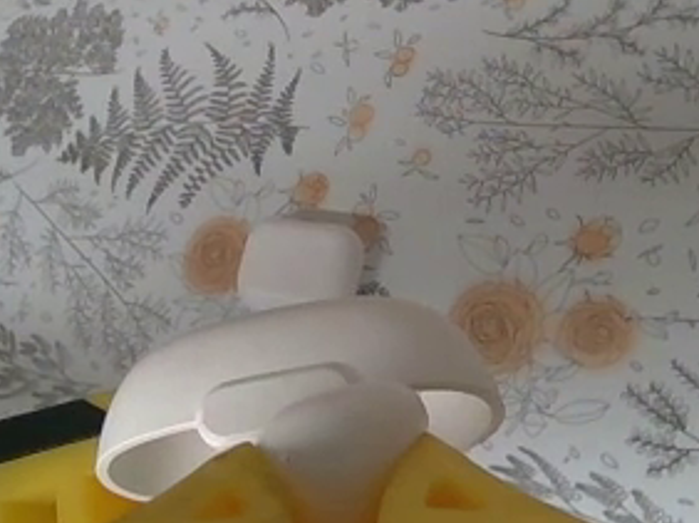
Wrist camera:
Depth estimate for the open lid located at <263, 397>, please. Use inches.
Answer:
4.0in
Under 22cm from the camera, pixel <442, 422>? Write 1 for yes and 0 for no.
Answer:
1
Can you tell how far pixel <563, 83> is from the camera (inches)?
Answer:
17.0in
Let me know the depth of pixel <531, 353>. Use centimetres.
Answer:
39.9cm
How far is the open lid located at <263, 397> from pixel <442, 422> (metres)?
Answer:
0.020m
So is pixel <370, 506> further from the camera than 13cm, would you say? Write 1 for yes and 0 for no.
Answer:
0
